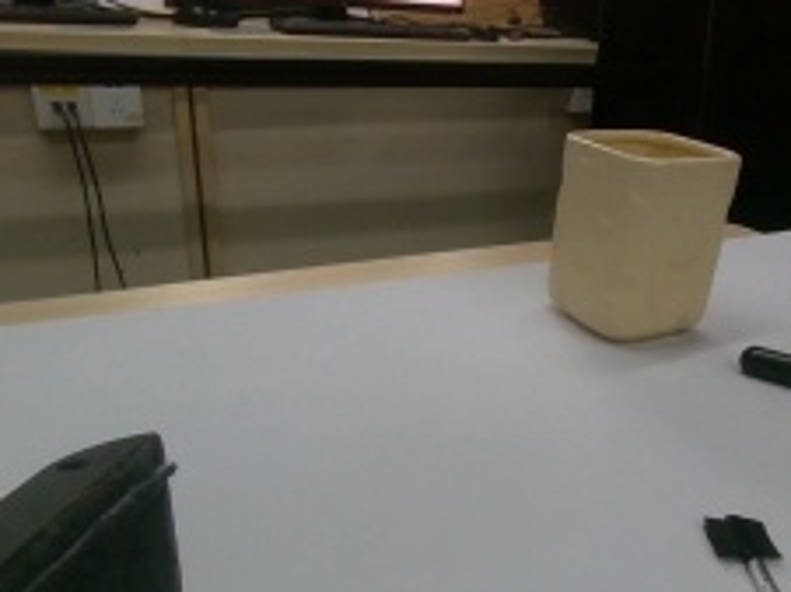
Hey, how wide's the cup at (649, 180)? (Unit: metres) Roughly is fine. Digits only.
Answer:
0.10
